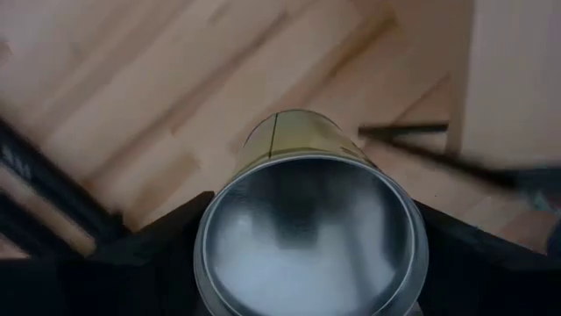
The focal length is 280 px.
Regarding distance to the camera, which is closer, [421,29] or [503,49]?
[503,49]

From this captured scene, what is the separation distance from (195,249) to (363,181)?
0.195ft

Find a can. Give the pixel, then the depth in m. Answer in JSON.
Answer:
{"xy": [306, 237], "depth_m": 0.106}

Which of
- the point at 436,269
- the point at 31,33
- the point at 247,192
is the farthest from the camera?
the point at 31,33

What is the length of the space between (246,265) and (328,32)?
0.222 metres

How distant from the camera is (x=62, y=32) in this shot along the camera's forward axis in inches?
9.11

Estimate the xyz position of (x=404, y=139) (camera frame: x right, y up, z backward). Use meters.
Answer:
(0.123, 0.022, -0.285)

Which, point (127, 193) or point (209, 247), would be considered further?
point (127, 193)

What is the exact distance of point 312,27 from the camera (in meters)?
0.251

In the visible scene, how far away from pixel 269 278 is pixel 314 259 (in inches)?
0.71

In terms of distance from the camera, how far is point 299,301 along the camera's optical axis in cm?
10.4

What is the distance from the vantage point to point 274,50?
0.826 feet

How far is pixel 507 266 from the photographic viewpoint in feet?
0.189

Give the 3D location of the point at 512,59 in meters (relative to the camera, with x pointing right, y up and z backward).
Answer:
(0.098, 0.043, -0.120)

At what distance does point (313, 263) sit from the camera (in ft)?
0.347

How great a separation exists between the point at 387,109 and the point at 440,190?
0.350ft

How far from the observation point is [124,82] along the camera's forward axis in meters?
0.244

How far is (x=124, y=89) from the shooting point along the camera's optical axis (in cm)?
24.6
